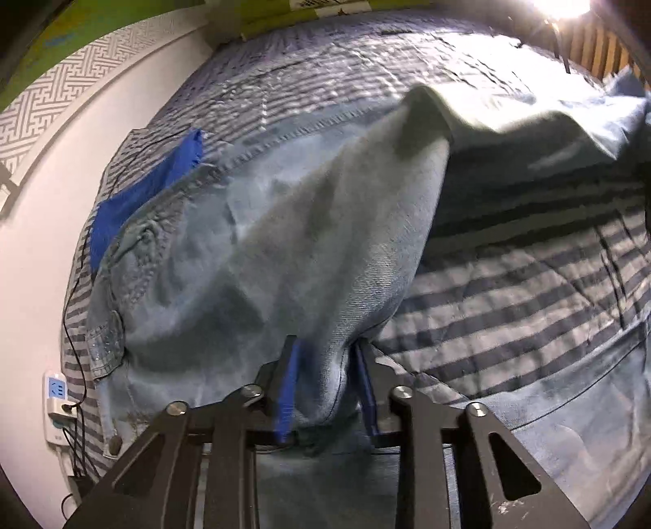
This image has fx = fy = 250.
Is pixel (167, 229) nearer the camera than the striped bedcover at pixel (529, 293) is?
no

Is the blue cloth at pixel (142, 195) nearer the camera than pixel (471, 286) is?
no

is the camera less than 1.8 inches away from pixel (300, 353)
no

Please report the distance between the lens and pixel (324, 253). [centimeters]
Maybe 11.6 centimeters.

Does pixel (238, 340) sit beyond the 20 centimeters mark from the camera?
no

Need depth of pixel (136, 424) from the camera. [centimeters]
Close to 13.4 centimeters.

